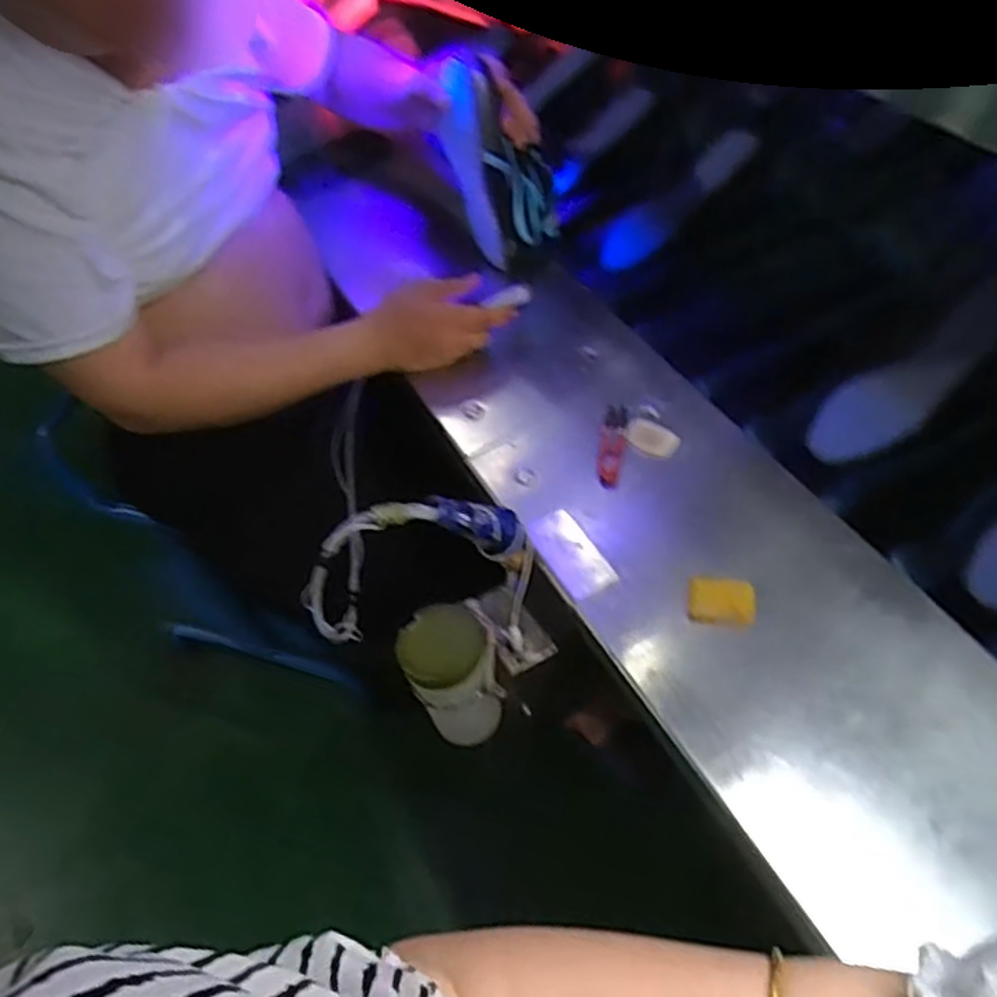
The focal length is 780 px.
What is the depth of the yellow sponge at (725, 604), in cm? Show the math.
Edges: (687, 598), (756, 605)
Real span across the view ~ 5.5 cm
Span in the image = sqrt((756 - 687)**2 + (605 - 598)**2) = 69 px
Depth = focal length * real span / span in the image = 780 * 5.5 / 69 = 62.2 cm
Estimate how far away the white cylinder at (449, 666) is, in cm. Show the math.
Edges: (456, 603), (457, 747)
Real span across the view ~ 13.0 cm
Span in the image = sqrt((457 - 456)**2 + (747 - 603)**2) = 144 px
Depth = focal length * real span / span in the image = 780 * 13.0 / 144 = 70.4 cm
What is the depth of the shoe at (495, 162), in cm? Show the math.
Edges: (453, 52), (530, 260)
Real span across the view ~ 24.2 cm
Span in the image = sqrt((530 - 453)**2 + (260 - 52)**2) = 222 px
Depth = focal length * real span / span in the image = 780 * 24.2 / 222 = 85.0 cm
